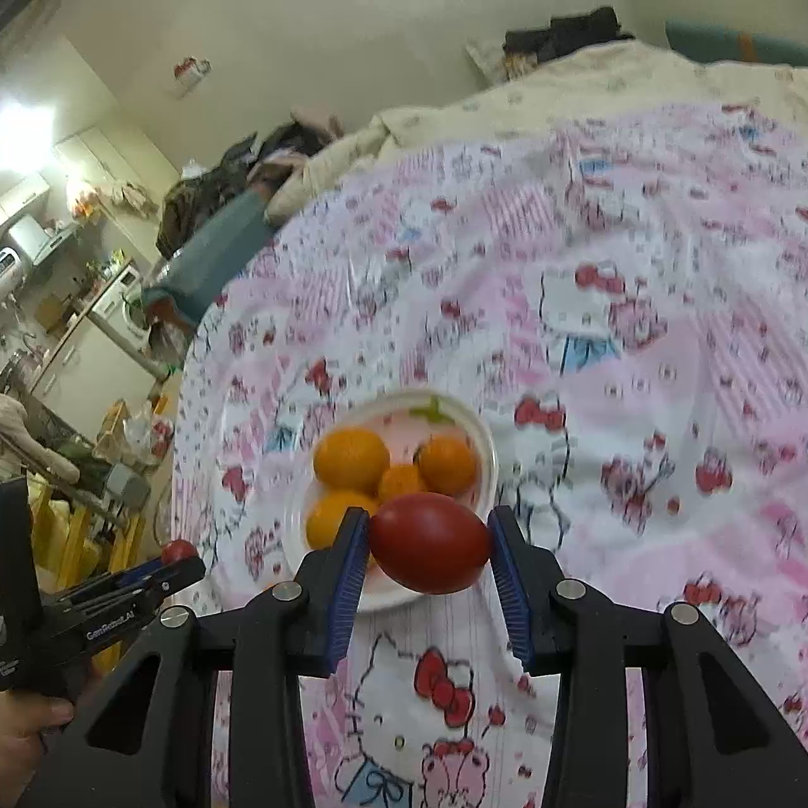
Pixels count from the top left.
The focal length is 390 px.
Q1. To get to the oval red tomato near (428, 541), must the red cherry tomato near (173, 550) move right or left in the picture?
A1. Right.

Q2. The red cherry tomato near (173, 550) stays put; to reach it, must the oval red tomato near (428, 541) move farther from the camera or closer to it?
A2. Farther.

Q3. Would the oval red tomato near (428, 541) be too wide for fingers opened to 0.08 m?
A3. No.

